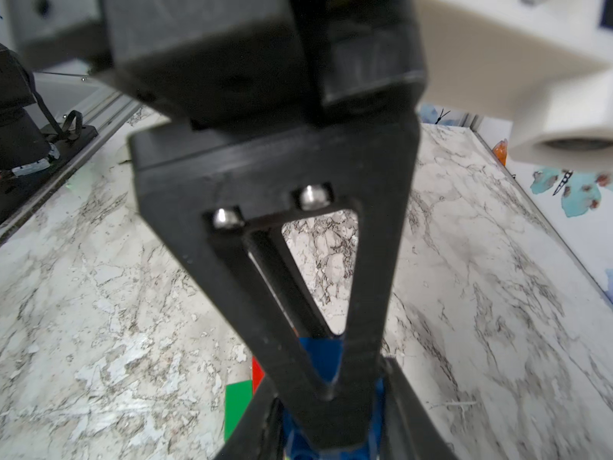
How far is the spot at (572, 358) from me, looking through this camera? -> 9.6 in
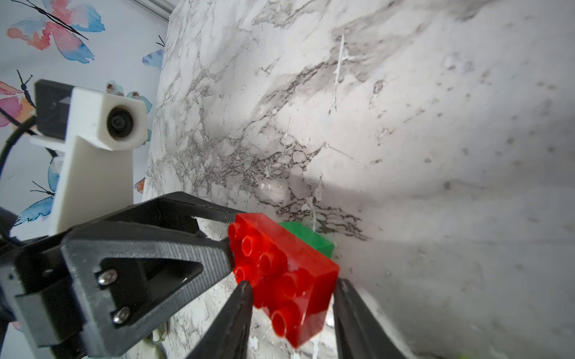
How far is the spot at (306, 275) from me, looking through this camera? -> 3.1 in
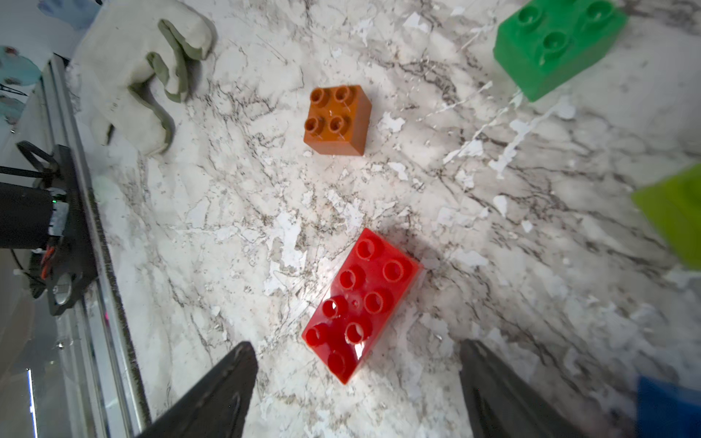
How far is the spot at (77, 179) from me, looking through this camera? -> 11.7 in
